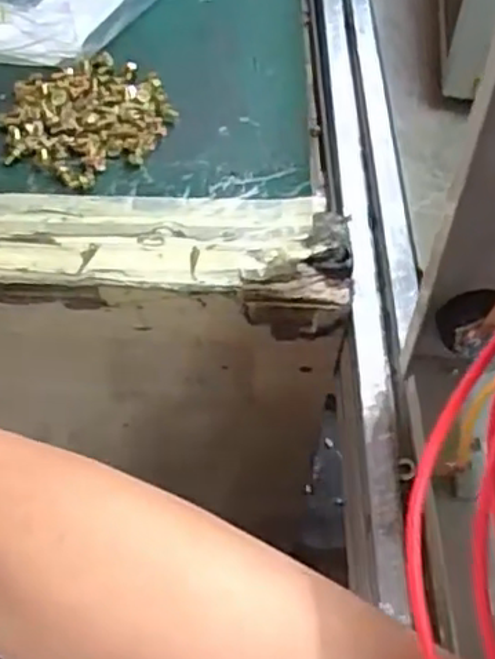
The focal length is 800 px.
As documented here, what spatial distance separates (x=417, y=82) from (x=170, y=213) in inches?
9.50

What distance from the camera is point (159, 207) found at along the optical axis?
48.1cm

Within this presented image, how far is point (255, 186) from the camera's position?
1.620ft

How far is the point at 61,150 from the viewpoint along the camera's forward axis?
0.50 m

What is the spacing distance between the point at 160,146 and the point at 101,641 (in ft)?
1.12

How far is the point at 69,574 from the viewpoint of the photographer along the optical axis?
9.80 inches

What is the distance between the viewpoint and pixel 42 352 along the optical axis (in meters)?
0.49

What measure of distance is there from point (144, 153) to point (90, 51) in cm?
11.7

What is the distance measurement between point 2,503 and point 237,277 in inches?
8.76

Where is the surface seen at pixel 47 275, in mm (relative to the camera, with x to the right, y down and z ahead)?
(-113, -31, 443)

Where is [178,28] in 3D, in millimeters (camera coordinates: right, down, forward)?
(-56, -246, 627)

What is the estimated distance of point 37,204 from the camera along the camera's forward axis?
0.48 meters

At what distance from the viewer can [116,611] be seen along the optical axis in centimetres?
24.9

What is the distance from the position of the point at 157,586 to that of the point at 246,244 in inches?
9.68

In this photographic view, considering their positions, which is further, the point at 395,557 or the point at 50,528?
the point at 395,557

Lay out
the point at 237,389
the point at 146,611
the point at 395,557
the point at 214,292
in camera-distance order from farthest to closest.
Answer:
the point at 237,389, the point at 214,292, the point at 395,557, the point at 146,611

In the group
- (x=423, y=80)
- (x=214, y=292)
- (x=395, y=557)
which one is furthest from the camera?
(x=423, y=80)

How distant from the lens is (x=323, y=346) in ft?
1.60

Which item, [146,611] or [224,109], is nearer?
[146,611]

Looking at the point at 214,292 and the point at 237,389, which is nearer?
the point at 214,292

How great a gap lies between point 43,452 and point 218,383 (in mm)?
245

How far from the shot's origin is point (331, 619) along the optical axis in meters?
0.26

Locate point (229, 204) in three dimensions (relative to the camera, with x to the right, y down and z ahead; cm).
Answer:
(-1.1, -7.7, 48.3)
